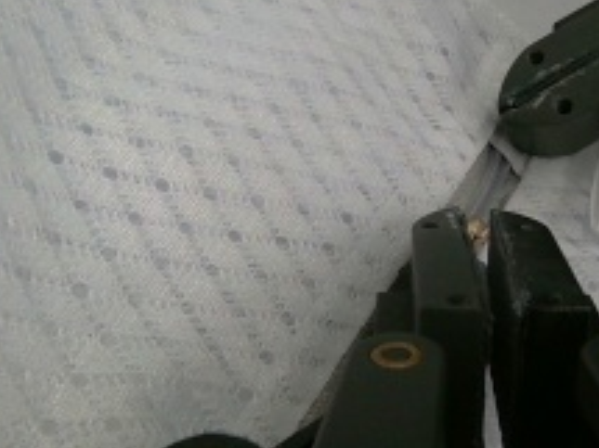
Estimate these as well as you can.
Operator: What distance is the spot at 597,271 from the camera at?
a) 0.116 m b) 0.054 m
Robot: a)
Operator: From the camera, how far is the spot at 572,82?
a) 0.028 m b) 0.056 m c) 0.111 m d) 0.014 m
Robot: c)
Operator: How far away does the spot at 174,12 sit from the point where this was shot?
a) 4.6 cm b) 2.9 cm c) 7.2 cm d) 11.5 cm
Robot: d)
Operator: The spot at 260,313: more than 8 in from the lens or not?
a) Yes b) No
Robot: b)
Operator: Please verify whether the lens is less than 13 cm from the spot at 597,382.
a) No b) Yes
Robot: b)
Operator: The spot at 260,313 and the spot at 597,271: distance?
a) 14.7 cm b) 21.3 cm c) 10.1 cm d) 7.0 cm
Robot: d)
